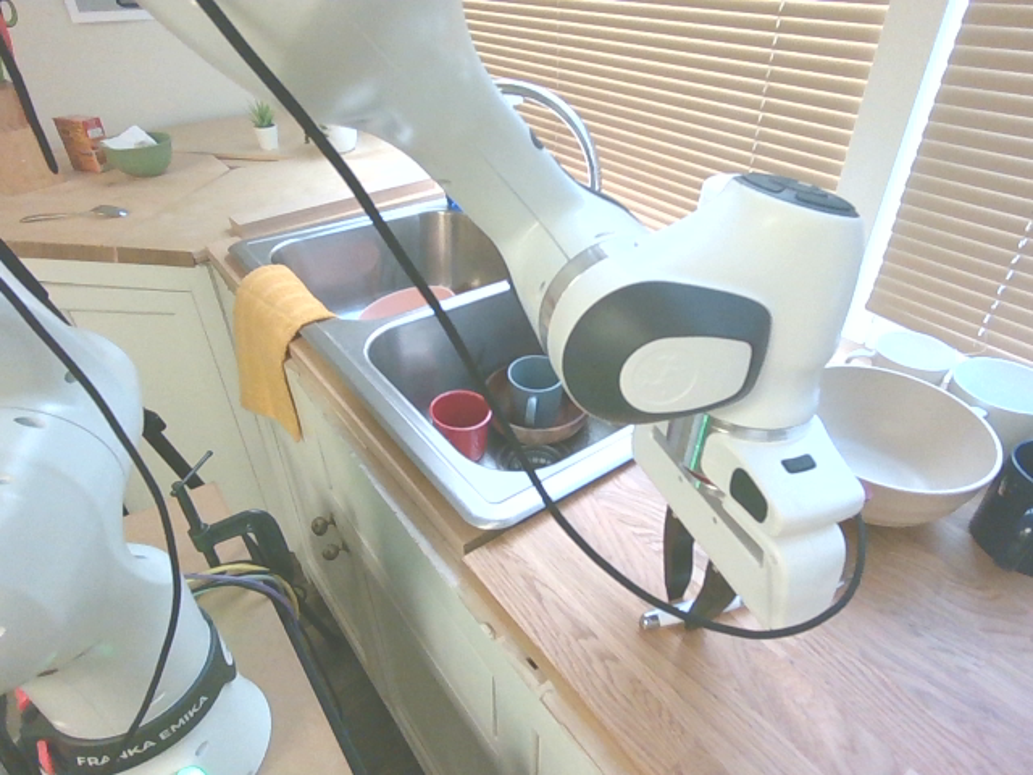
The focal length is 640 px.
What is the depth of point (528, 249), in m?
0.398
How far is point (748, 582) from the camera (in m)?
0.405
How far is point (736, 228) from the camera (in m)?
0.320
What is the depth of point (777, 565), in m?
0.364
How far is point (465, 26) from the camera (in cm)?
29.4
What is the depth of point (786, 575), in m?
0.361
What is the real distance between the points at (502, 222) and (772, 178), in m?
0.154
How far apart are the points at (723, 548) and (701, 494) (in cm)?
3.9
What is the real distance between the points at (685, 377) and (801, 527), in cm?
11.4
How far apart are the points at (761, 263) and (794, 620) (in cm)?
21.3
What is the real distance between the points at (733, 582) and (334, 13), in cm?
38.6
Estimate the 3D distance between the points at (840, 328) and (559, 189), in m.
0.181
